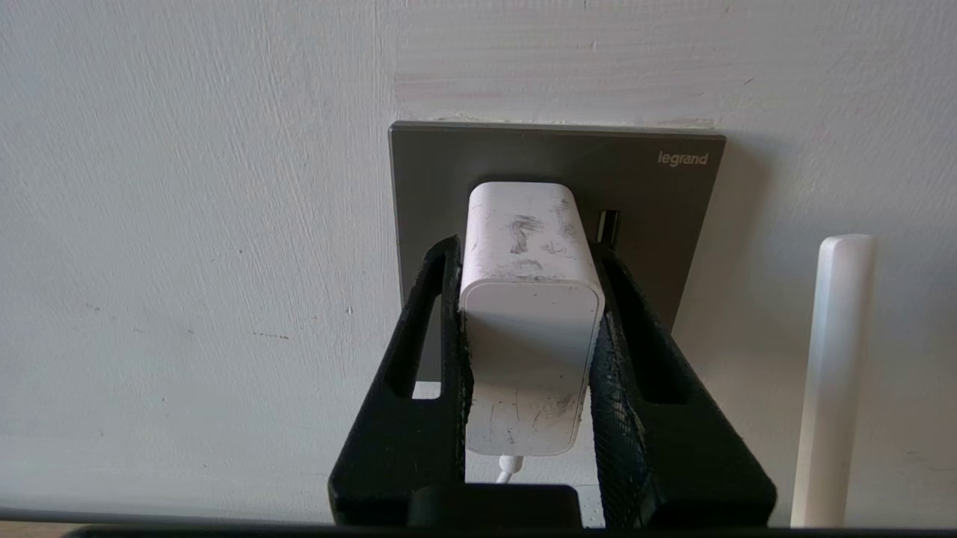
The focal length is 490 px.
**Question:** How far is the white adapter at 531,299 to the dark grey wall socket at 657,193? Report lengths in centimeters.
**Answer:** About 5.8 centimeters.

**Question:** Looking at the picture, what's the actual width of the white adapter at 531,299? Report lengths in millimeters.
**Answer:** About 29 millimeters.

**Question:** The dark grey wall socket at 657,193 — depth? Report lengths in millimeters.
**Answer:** About 134 millimeters.

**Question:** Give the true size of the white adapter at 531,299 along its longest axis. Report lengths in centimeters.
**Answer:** About 7.1 centimeters.

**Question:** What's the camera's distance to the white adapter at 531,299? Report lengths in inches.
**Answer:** About 3.9 inches.

